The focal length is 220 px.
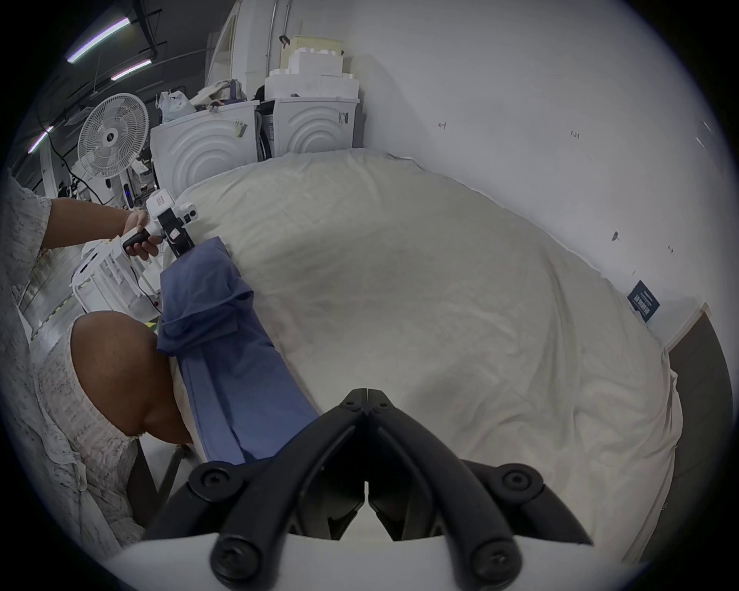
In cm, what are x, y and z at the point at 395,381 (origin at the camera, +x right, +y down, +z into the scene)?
(3.2, 10.3, 24.8)

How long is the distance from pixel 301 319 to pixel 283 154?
3.871ft

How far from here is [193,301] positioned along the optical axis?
0.21 m

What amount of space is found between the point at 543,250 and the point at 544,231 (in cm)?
24.8

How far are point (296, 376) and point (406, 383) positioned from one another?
13.2 centimetres

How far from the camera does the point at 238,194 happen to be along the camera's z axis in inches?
22.73

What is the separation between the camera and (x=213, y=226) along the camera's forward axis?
44.6 centimetres

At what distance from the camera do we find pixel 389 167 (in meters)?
0.86

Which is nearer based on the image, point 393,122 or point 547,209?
point 547,209

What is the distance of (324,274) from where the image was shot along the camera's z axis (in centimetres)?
36.0

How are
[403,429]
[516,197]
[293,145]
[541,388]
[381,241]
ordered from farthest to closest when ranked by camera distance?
[293,145] → [516,197] → [381,241] → [541,388] → [403,429]

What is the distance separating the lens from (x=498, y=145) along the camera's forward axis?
2.385 feet

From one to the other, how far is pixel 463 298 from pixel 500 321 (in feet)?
0.25

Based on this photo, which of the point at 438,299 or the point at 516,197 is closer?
the point at 438,299

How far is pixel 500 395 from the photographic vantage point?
238 millimetres

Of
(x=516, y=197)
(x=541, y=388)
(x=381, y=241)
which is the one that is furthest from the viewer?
(x=516, y=197)

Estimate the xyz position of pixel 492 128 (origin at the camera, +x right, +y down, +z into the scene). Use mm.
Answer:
(562, -768, 703)

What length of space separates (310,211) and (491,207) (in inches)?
25.98

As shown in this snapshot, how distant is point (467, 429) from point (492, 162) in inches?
42.45

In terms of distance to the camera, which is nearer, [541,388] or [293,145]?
[541,388]

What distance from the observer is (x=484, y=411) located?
0.22 metres

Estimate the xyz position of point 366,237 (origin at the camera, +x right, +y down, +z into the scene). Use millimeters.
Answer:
(-5, -120, 442)

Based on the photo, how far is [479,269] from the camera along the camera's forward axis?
16.15 inches
